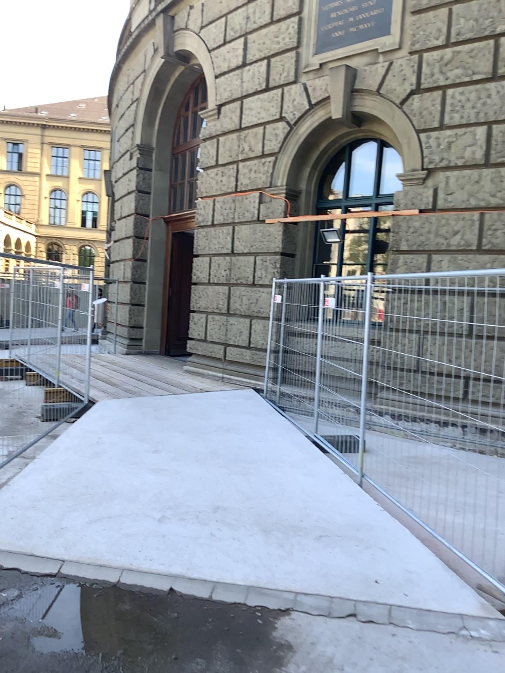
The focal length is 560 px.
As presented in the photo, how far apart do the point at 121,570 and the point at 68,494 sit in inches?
48.1

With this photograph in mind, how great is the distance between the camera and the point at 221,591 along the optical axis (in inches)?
128

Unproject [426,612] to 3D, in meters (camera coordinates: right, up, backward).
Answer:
(0.98, -1.59, -3.13)

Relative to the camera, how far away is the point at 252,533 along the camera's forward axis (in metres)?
3.92

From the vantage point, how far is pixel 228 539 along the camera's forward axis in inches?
151

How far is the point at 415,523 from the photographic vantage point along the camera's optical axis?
14.2 feet

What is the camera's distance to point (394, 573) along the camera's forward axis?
11.5 feet

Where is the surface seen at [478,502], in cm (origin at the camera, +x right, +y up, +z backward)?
(189, -144, -465)

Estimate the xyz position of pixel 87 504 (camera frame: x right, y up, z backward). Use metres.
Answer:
(-1.24, -1.32, -4.22)

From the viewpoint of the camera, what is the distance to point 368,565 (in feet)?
11.7

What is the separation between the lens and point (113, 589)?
3.21 meters

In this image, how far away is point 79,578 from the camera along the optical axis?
3.30m

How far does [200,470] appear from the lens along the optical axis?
4.96m

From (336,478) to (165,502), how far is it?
1572 mm
